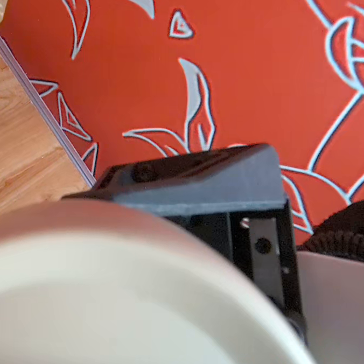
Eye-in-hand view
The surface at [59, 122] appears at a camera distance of 70.2 cm.
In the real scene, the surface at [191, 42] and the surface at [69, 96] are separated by 24.8 cm, point to point.
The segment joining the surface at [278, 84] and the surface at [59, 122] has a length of 39.4 cm.
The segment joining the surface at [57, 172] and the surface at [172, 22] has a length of 28.9 cm.
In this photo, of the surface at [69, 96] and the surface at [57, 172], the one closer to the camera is the surface at [57, 172].
